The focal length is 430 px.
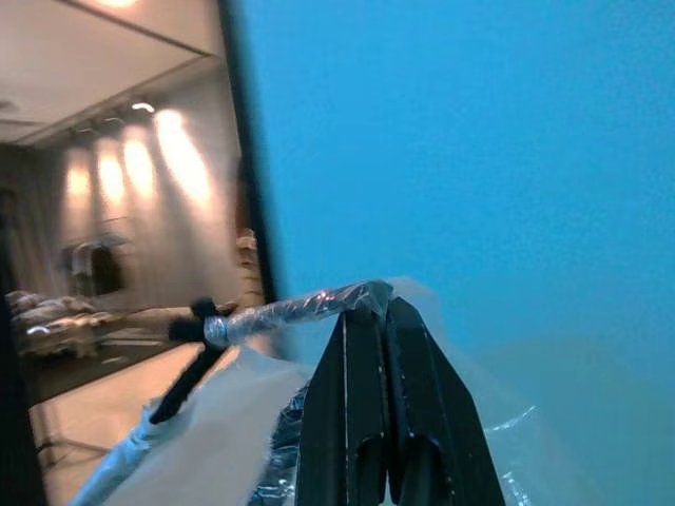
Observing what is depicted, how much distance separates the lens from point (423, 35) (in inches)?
12.49

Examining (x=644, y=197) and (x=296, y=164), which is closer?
(x=644, y=197)

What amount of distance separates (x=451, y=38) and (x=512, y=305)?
0.638 ft

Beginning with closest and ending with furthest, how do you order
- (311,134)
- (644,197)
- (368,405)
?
(368,405) → (644,197) → (311,134)

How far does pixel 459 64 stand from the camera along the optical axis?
0.306 m

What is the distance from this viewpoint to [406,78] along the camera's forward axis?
32.3 cm

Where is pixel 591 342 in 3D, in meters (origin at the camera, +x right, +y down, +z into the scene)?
(0.158, 0.058, 0.265)

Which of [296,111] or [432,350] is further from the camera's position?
[296,111]

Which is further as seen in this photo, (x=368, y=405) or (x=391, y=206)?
(x=391, y=206)

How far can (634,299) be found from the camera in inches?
10.09

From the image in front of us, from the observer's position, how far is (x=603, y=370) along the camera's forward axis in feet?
0.855

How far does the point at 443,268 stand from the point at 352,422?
25.0cm

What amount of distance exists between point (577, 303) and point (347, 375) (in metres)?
0.244

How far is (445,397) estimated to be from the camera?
0.074 metres

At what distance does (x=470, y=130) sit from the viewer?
30.1cm

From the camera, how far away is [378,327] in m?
0.090

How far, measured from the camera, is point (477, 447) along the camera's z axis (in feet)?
0.223

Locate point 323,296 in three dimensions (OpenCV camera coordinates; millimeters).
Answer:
(-4, 13, 115)

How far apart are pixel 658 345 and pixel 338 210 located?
22.9 cm

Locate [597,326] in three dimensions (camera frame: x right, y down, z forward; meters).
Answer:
(0.161, 0.048, 0.264)

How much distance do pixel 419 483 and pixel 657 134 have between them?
10.91 inches

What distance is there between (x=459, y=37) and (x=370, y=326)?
285mm

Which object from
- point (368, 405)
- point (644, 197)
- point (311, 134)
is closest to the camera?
point (368, 405)
